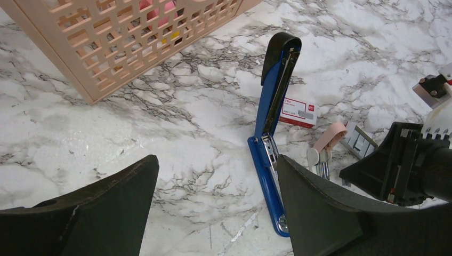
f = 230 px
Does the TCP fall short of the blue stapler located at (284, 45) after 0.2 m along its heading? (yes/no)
No
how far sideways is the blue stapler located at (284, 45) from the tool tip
Right by 0.063 m
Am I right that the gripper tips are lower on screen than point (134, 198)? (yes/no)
No
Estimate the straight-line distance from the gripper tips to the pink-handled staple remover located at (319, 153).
~0.251 m
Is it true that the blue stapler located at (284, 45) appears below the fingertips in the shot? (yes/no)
No
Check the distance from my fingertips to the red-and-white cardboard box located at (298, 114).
~0.245 m
